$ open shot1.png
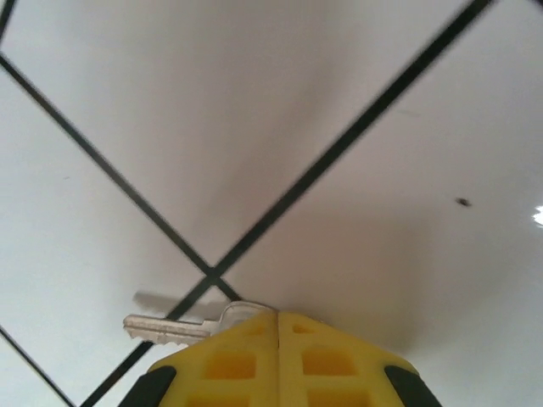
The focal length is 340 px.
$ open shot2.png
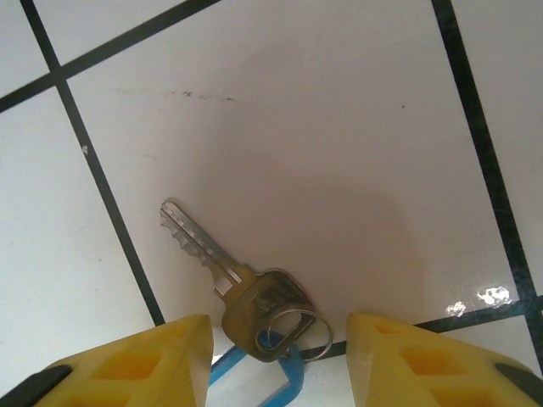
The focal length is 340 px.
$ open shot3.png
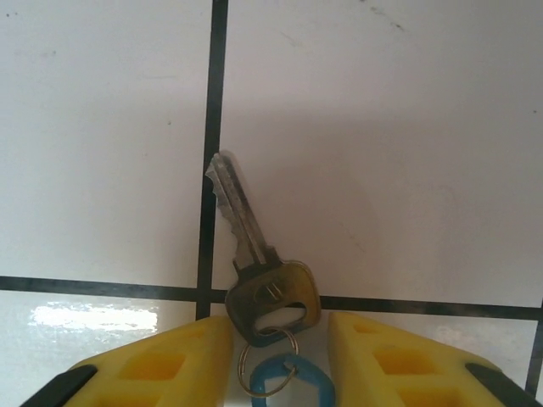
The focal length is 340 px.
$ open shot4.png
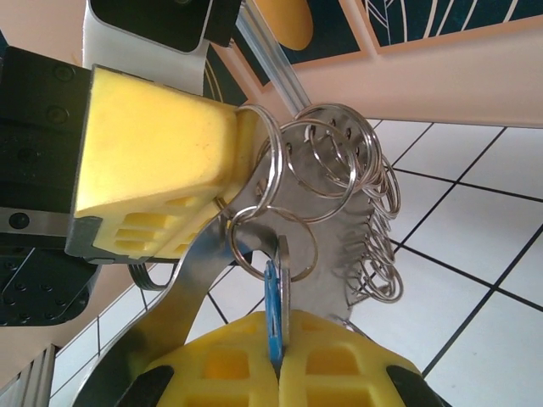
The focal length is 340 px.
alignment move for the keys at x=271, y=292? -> 0.002 m to the left, then 0.021 m up
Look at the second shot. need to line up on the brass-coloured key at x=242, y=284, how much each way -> 0.010 m to the left, then 0.011 m up
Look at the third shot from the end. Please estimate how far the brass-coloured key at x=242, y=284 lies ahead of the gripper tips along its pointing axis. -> 0.007 m
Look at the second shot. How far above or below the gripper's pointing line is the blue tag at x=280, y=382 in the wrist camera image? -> 0.017 m down
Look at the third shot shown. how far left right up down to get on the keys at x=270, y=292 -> 0.002 m to the left, then 0.011 m up
